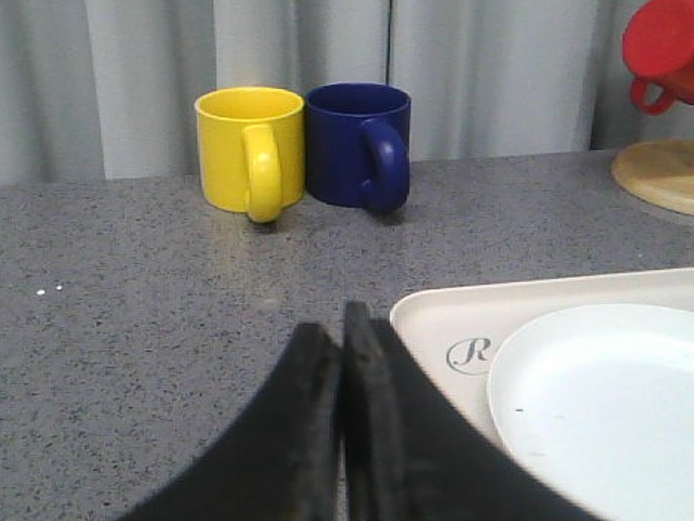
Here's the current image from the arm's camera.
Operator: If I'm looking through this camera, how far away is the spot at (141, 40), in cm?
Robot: About 59.7 centimetres.
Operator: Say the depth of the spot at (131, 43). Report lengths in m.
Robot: Somewhere near 0.594 metres.
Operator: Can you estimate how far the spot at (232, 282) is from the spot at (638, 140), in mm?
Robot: Somewhere around 451 millimetres.
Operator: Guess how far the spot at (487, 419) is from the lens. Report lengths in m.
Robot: About 0.383 metres from the camera.
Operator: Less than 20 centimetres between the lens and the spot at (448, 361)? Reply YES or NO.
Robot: NO
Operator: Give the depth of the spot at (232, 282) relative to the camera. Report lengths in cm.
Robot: 49.7 centimetres or so.
